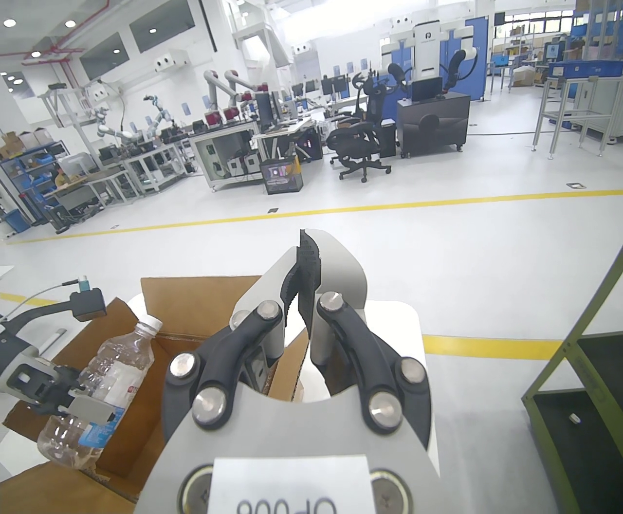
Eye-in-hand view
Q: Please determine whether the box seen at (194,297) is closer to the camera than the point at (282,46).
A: yes
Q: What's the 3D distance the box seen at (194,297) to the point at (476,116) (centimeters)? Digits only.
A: 555.3
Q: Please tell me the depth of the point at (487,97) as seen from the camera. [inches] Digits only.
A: 198.4
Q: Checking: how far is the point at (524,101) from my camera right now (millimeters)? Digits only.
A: 4349
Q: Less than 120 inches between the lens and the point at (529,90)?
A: no
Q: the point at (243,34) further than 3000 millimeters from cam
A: yes
